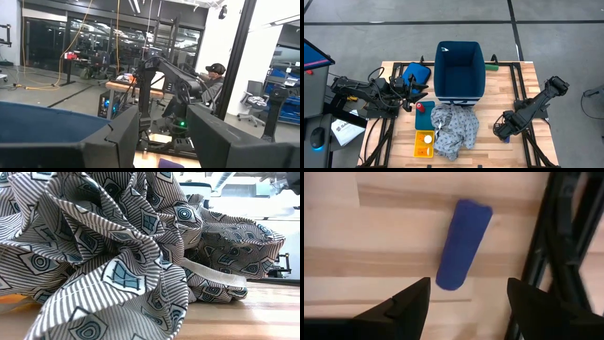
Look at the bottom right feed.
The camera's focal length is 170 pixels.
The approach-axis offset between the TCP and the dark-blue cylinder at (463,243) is 8.2cm.
